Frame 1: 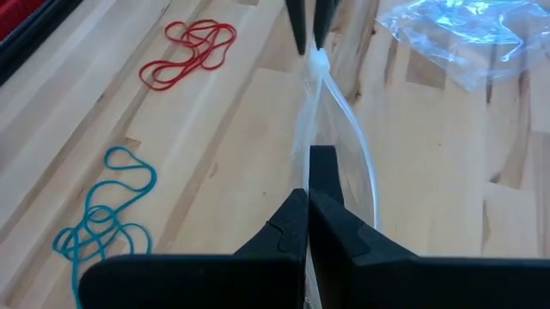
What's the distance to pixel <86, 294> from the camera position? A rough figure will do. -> 36 mm
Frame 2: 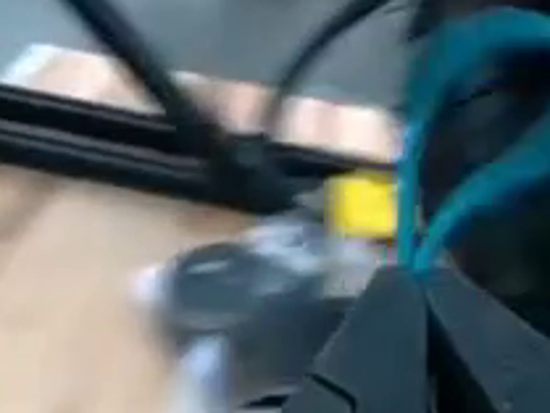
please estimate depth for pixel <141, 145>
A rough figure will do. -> 620 mm
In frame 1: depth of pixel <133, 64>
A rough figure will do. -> 365 mm
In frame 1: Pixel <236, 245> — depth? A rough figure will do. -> 254 mm
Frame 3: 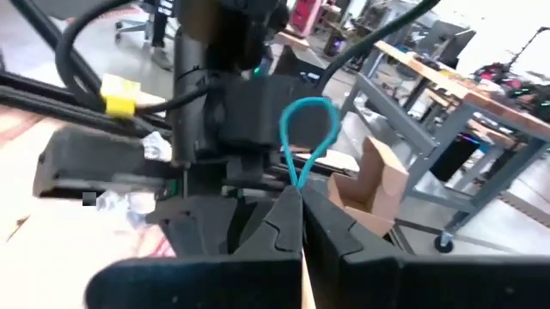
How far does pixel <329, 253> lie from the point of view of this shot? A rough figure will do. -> 67 mm
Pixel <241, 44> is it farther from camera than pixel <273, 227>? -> yes
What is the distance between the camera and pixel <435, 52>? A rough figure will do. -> 3341 mm
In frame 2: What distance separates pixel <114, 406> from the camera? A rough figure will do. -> 447 mm
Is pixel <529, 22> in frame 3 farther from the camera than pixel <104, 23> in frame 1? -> yes
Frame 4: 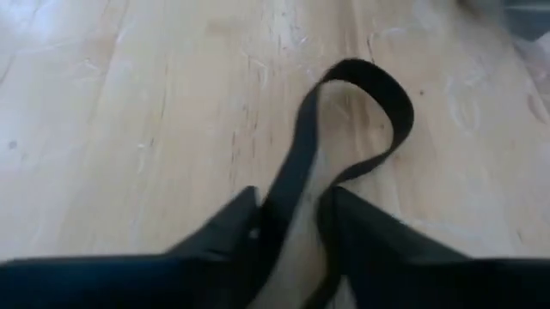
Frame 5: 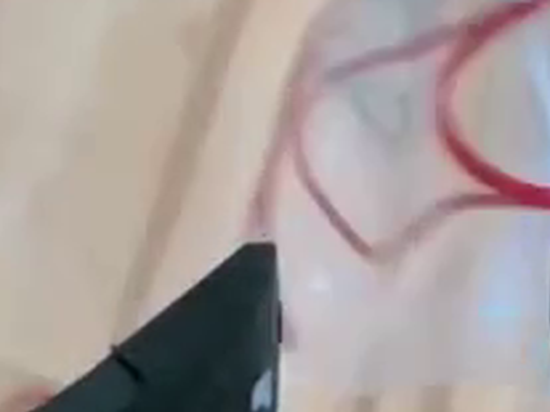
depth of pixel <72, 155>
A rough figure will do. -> 318 mm
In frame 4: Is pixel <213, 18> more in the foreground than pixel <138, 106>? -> no
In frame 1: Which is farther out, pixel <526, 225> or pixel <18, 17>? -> pixel <18, 17>
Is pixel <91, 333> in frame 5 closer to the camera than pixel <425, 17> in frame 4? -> no
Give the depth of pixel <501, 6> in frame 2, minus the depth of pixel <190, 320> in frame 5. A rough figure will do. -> 129 mm
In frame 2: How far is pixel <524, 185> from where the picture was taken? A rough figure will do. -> 223 mm
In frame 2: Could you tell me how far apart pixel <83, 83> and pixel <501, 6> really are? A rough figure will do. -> 531 mm
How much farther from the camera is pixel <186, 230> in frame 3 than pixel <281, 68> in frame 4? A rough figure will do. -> 35 mm
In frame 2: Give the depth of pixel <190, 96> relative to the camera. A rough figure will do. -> 563 mm
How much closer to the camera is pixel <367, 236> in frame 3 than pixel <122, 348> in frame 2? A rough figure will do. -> 413 mm
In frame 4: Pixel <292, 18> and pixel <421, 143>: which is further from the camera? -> pixel <292, 18>
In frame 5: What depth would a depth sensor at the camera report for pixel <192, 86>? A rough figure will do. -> 353 mm
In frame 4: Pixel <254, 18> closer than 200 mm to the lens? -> yes
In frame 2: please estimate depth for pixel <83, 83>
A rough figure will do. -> 696 mm
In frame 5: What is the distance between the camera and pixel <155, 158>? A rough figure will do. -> 338 mm
